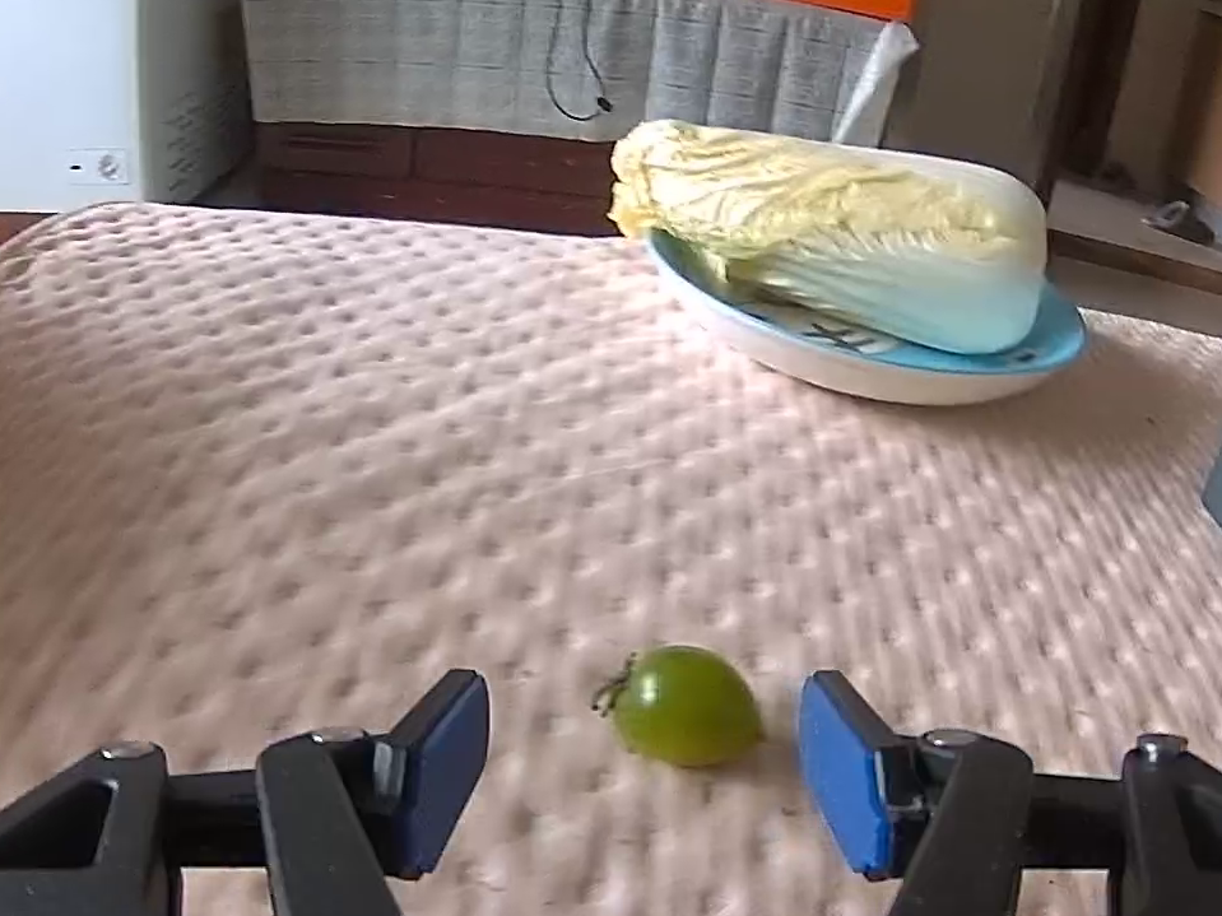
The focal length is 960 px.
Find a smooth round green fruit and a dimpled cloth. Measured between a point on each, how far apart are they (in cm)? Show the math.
Smooth round green fruit: at (686, 721), depth ≈ 20.3 cm
Dimpled cloth: at (265, 463), depth ≈ 28.6 cm
Difference across the image ≈ 14.1 cm
Depth difference = 28.6 - 20.3 = 8.3 cm
Total distance = sqrt(difference across the image^2 + depth difference^2) = sqrt(14.1^2 + 8.3^2) = 16.4 cm
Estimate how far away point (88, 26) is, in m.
1.29
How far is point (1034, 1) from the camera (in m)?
1.80
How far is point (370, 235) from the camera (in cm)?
45.9
